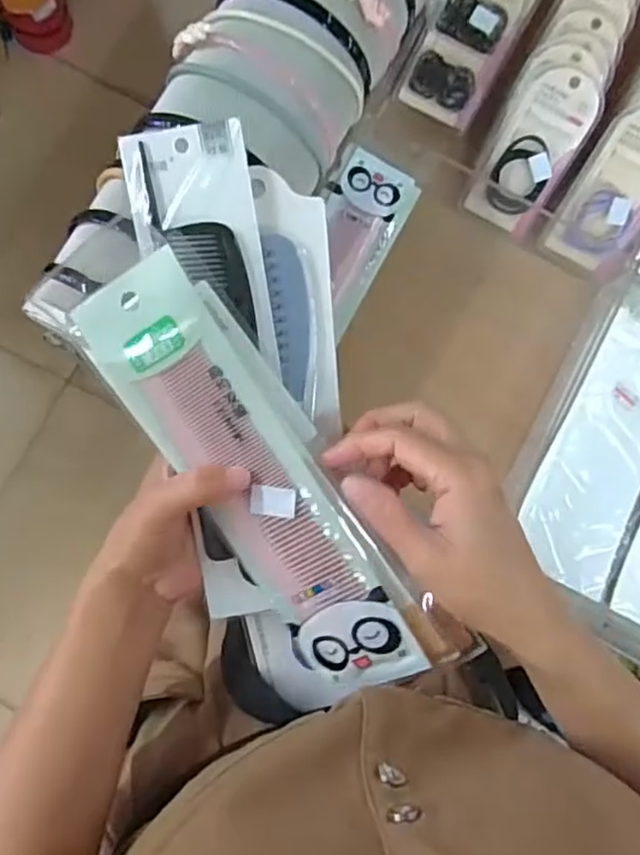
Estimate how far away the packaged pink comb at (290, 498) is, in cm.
34.0
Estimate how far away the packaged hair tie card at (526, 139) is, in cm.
58.5
